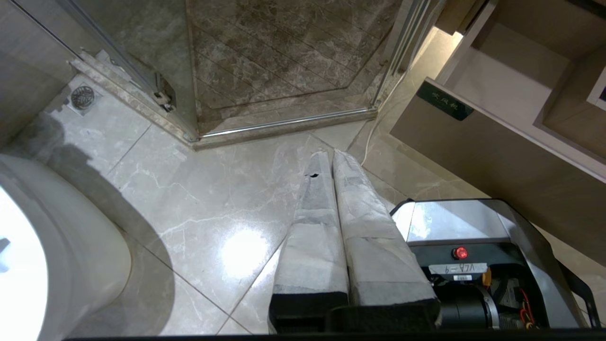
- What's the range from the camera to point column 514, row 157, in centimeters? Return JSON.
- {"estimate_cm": 54.0}
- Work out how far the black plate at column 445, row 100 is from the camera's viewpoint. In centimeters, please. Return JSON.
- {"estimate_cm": 52.0}
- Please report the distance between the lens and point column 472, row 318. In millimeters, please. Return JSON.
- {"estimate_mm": 624}
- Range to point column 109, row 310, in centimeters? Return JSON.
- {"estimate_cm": 82.7}
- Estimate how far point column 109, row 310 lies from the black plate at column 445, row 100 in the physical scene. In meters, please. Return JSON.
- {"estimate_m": 0.961}
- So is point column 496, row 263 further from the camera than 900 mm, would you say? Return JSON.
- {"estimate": false}
